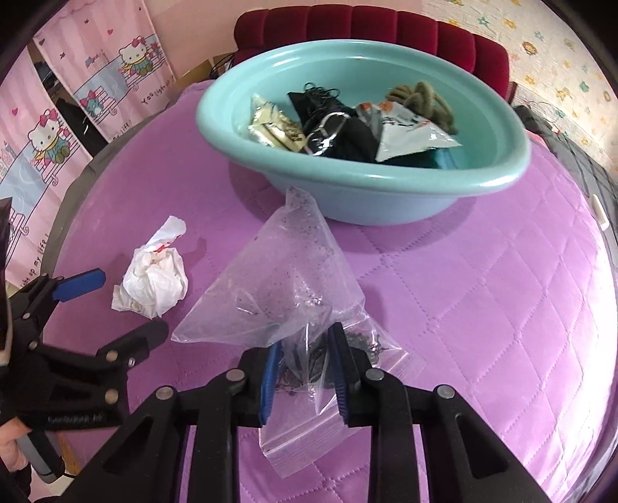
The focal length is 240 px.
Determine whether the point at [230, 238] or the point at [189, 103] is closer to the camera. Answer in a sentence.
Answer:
In this photo, of the point at [230, 238] and the point at [189, 103], the one closer to the camera is the point at [230, 238].
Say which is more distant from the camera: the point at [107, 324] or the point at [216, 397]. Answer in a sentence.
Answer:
Depth comparison of the point at [107, 324] and the point at [216, 397]: the farther is the point at [107, 324].
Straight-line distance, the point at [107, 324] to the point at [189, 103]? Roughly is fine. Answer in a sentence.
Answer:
The 3D distance between the point at [107, 324] and the point at [189, 103] comes to 0.37 m.
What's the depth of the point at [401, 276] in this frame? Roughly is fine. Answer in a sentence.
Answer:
The camera's distance to the point at [401, 276] comes out to 0.17 m.
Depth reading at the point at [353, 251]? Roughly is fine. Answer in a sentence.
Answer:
The z-distance from the camera to the point at [353, 251] is 0.18 m.
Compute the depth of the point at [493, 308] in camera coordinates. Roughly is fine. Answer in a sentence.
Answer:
The point at [493, 308] lies at roughly 0.14 m from the camera.
